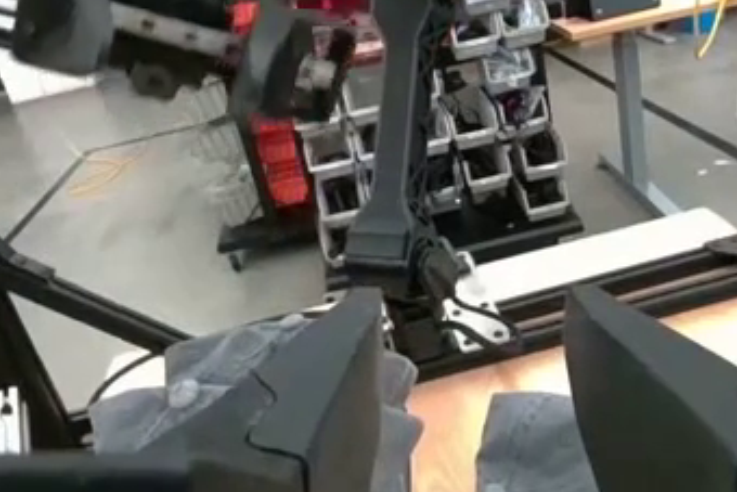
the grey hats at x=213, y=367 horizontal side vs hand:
Left.
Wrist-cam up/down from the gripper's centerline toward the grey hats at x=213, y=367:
Down.
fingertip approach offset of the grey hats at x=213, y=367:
11.5 in.
